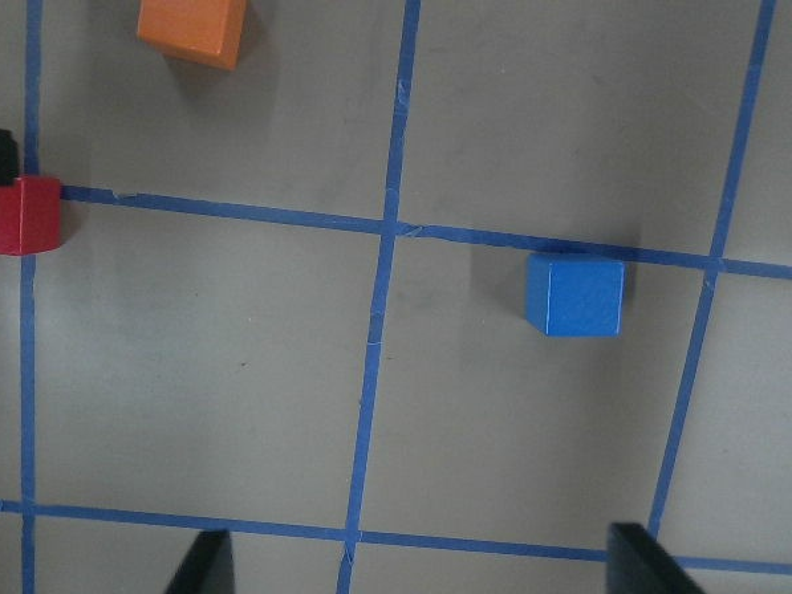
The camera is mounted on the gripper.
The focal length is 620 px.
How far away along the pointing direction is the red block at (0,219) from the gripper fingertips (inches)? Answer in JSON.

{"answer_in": 8.8}

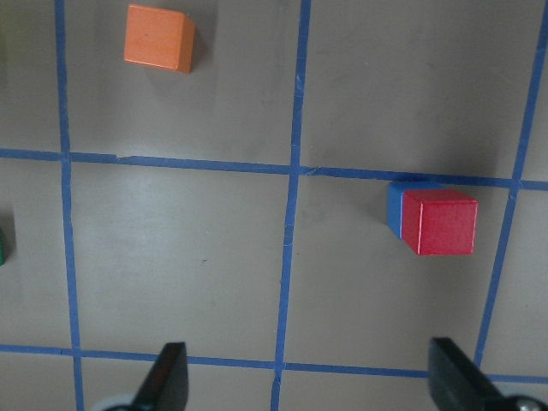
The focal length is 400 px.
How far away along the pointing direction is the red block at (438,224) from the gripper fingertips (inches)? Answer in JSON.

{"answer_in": 7.2}

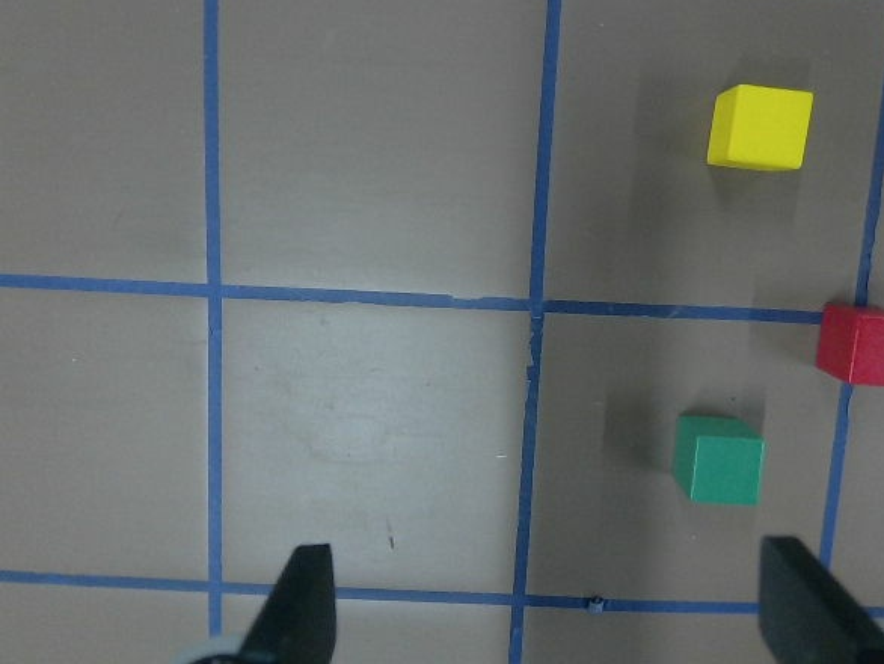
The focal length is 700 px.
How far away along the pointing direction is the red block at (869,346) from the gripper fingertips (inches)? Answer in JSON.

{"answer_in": 12.5}

